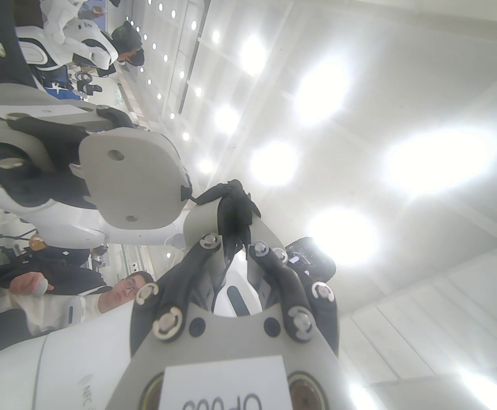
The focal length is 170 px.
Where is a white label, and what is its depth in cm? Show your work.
Position in the image: (256, 383)
Opposite edges: (163, 383), (287, 383)
Size in the image = 287 - 163 = 124 px
Physical size ~ 3.6 cm
Depth = focal length * physical size / size in the image = 170 * 3.6 / 124 = 4.9 cm
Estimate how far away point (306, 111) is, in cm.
418.4
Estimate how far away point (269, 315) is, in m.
0.067
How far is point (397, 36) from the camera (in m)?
3.270
